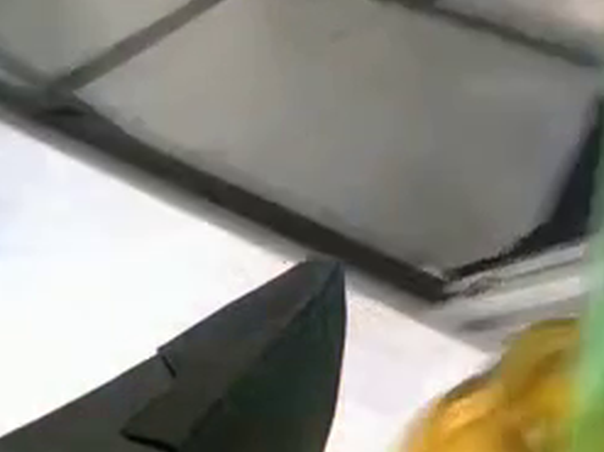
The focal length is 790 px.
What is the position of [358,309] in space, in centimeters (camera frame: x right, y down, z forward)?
(1.9, 2.7, 26.4)

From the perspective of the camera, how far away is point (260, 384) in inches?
2.93

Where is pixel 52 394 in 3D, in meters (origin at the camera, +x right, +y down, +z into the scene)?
(-0.069, 0.048, 0.251)

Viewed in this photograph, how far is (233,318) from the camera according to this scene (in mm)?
85

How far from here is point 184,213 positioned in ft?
0.972

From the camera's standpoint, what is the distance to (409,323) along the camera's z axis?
25.8 centimetres

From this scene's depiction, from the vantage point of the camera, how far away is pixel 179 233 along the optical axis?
11.40 inches

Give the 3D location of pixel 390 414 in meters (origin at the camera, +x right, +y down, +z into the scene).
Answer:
(0.027, 0.055, 0.237)

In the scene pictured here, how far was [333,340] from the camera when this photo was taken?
101 millimetres

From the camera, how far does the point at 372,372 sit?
0.811ft

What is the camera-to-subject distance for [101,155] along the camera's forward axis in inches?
12.44

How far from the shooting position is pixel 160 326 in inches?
10.39
